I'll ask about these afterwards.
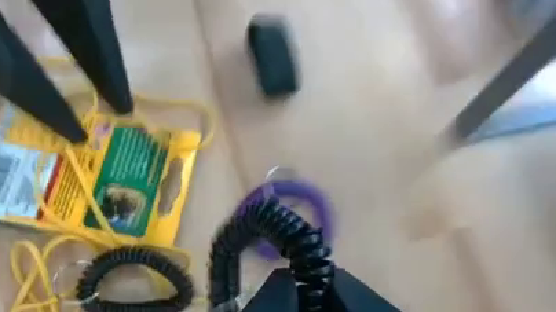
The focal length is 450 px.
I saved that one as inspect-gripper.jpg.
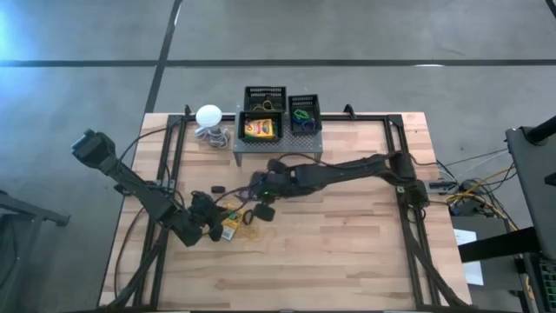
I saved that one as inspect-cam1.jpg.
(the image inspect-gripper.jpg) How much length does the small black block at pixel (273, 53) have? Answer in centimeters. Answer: 5.2 cm
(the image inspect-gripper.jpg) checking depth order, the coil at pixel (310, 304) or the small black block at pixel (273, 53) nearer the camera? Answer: the coil
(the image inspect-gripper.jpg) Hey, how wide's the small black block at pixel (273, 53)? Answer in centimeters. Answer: 2.5 cm
